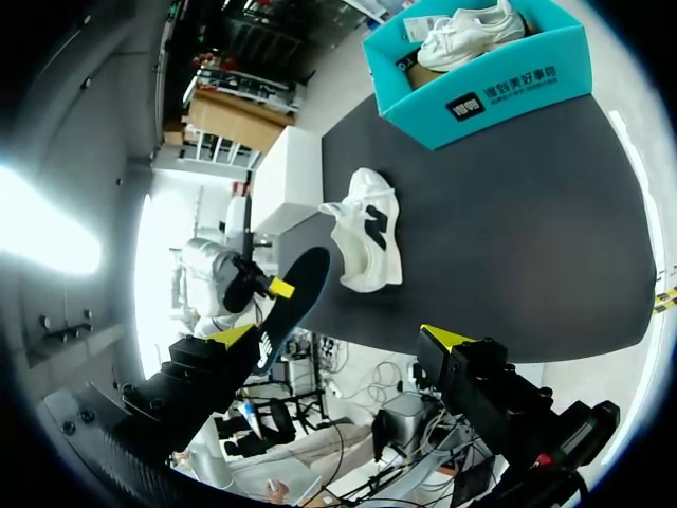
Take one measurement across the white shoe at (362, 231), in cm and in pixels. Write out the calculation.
Actual span ≈ 13.8 cm
Edges: (334, 240), (395, 221)
Span in the image = √((395 − 334)² + (240 − 221)²) = 64 px
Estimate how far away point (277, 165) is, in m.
0.716
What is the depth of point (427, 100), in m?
0.265
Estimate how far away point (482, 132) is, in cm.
31.0
